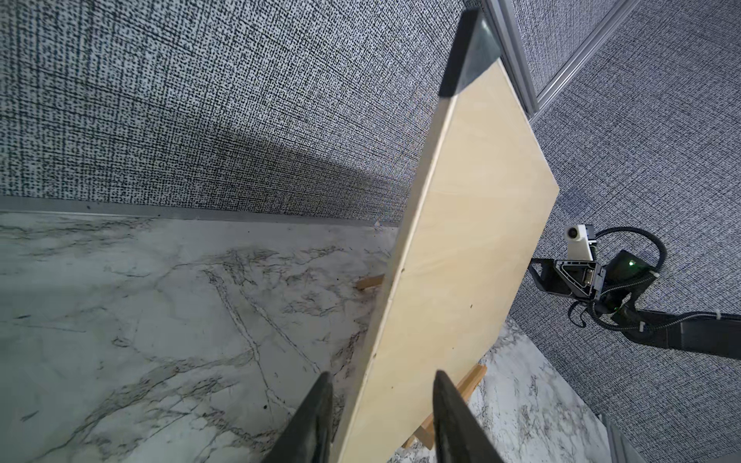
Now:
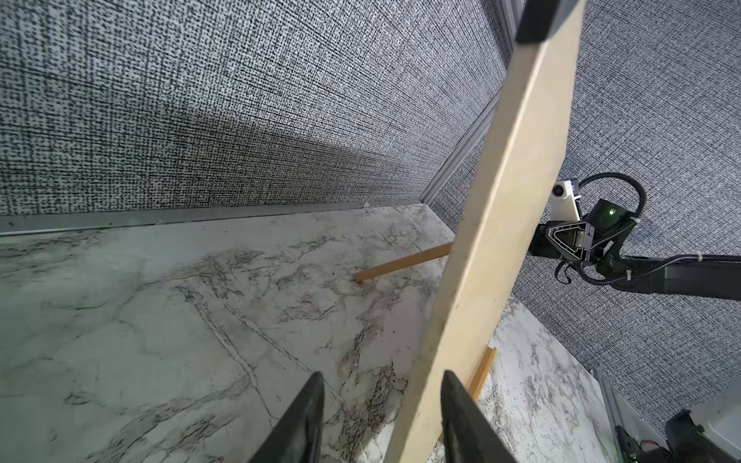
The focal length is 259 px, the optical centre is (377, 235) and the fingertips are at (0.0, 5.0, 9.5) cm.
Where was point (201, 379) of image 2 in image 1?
[214, 346]
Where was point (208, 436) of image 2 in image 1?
[214, 392]
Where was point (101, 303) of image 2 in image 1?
[146, 274]
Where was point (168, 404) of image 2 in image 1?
[186, 360]
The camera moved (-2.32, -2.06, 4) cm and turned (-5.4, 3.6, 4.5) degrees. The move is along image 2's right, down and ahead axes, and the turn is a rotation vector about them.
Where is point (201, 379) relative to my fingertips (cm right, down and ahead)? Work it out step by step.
Match in image 1: (214, 346)
Lens distortion: small
Without the rotation = (214, 346) rotated by (5.4, -3.6, -4.5) degrees = (206, 335)
Shift in y = 335 − 379 = -44 px
Pixels from centre = 335 − 235 = 100 px
Depth = (focal length × move down − pixels from centre × move ahead) / shift = (259 × (-2.06) − 100 × 4) / (-44) = (-533.54 − 400) / (-44) = -933.54 / (-44) = 21.2 cm
Right of the camera ≈ -14.5 cm
Down from the camera ≈ 11.1 cm
Offset = (right, down, depth) − fingertips = (-14.5, 11.1, 21.2) − (0.0, 5.0, 9.5) = (-14.5, 6.1, 11.7) cm
Is that point where the fingertips would close? no
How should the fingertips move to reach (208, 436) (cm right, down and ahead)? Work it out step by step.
Match in image 1: (214, 392)
Lens distortion: small
Without the rotation = (214, 392) rotated by (5.4, -3.6, -4.5) degrees = (212, 378)
Shift in y = 378 − 436 = -58 px
Pixels from centre = 378 − 235 = 143 px
Depth = (focal length × move down − pixels from centre × move ahead) / shift = (259 × (-2.06) − 143 × 4) / (-58) = (-533.54 − 572) / (-58) = -1105.54 / (-58) = 19.1 cm
Right of the camera ≈ -12.5 cm
Down from the camera ≈ 14.0 cm
Offset = (right, down, depth) − fingertips = (-12.5, 14.0, 19.1) − (0.0, 5.0, 9.5) = (-12.5, 9.0, 9.6) cm
Is that point where the fingertips would close? no
